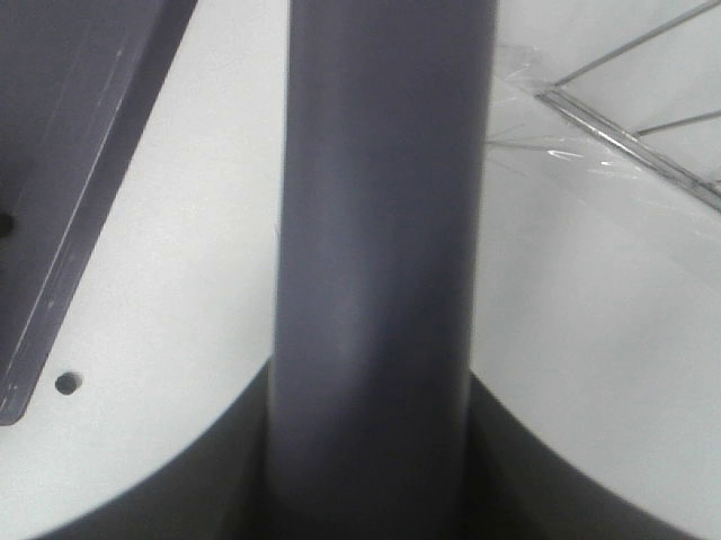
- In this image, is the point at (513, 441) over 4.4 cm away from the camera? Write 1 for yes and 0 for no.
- 1
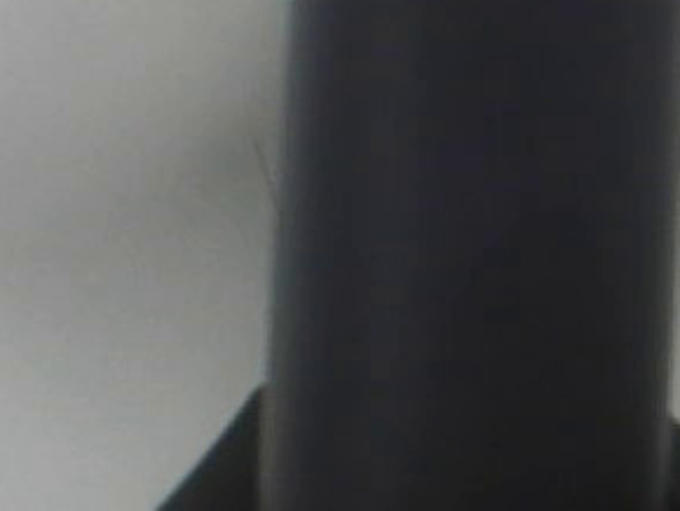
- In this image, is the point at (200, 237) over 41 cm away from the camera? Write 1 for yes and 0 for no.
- 0
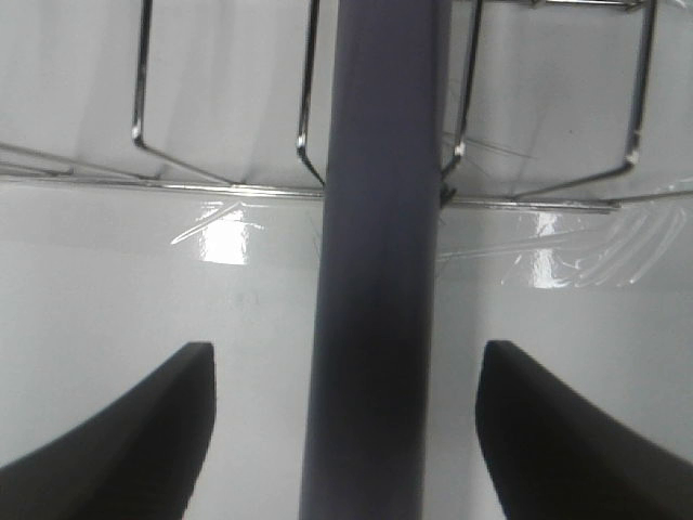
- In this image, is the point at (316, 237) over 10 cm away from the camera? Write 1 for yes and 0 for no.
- 1
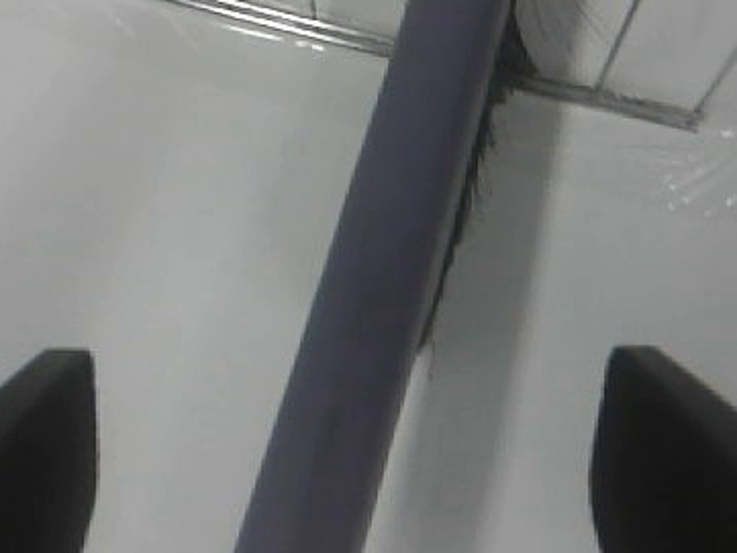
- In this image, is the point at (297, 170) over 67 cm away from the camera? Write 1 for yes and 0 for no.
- 0
